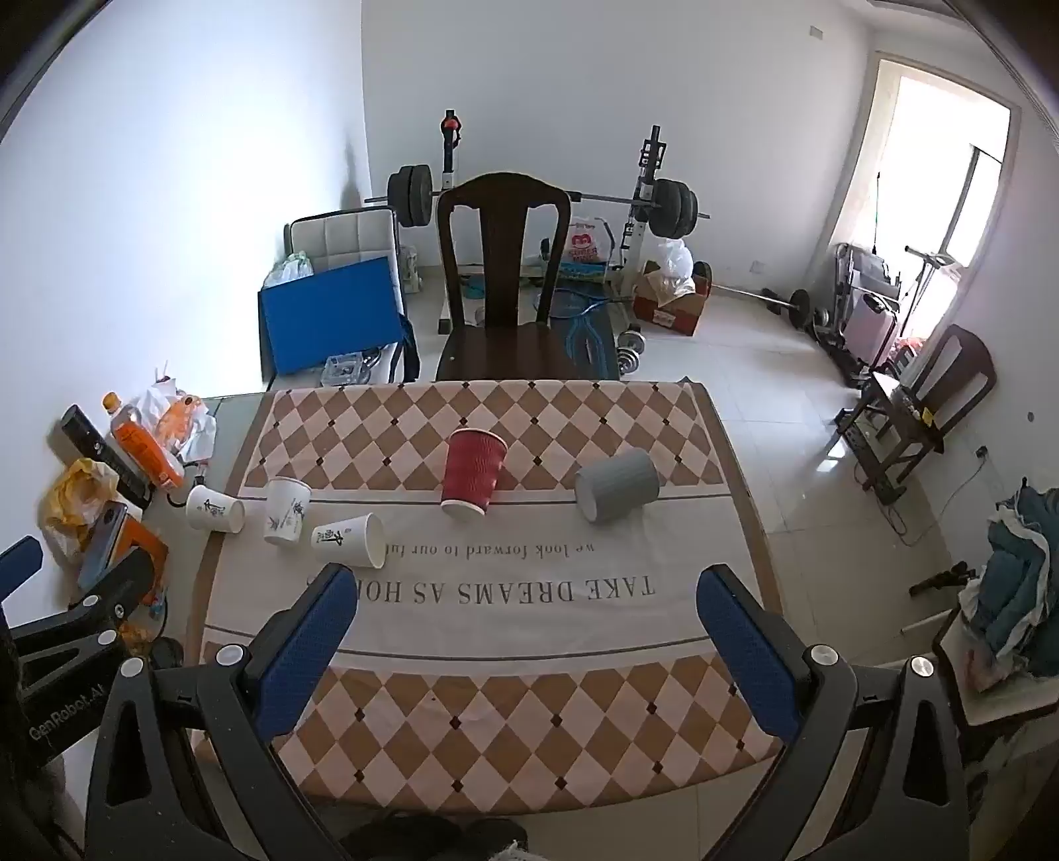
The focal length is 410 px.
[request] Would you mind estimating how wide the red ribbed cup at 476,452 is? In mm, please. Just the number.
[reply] 75
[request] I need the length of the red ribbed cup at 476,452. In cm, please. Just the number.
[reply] 12.5
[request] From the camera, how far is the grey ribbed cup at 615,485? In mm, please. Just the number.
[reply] 547
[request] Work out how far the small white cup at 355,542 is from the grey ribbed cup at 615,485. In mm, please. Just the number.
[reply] 354
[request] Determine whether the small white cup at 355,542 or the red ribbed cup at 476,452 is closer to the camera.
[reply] small white cup
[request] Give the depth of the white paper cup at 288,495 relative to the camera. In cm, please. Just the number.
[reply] 52.2
